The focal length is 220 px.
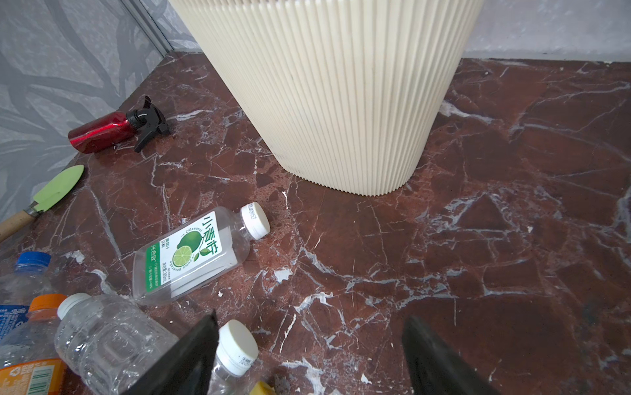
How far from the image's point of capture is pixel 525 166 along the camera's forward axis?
0.791 feet

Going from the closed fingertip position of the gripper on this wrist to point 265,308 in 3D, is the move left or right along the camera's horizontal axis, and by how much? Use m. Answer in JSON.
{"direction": "left", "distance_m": 0.044}

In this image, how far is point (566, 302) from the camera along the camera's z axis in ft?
0.61

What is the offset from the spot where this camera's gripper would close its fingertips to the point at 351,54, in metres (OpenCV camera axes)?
(0.025, -0.123, 0.025)

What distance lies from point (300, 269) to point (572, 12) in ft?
1.50

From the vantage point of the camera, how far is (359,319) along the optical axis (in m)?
0.22

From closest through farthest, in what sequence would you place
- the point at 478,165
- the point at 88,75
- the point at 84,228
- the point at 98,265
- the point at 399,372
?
the point at 399,372
the point at 478,165
the point at 98,265
the point at 84,228
the point at 88,75

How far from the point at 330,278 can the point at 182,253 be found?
16.7 cm

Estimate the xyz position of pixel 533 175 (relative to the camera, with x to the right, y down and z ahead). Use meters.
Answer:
(0.239, -0.023, 0.235)

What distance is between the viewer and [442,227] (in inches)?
9.21

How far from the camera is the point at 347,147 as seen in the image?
19.7 centimetres

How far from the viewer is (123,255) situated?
322 mm

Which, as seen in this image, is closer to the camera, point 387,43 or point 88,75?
point 387,43

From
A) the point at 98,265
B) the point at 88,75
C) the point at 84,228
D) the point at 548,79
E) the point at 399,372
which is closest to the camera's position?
the point at 399,372

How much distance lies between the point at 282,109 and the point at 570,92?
1.144 feet

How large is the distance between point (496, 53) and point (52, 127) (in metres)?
0.85

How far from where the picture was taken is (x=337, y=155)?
0.700 feet

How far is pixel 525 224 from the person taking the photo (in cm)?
21.7

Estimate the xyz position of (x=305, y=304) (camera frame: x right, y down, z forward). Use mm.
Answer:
(-2, 104, 233)

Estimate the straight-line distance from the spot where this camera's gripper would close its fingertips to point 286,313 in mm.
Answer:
154

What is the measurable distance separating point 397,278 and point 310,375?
118 mm

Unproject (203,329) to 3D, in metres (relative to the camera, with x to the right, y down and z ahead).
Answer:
(-0.039, 0.046, 0.083)

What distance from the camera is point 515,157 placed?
0.813ft

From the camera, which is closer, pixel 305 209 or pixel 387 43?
pixel 387 43

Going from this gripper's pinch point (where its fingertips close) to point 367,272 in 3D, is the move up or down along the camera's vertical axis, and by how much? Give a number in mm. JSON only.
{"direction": "down", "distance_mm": 22}

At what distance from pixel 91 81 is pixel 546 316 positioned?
0.86 metres

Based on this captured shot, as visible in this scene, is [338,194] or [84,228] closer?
[338,194]
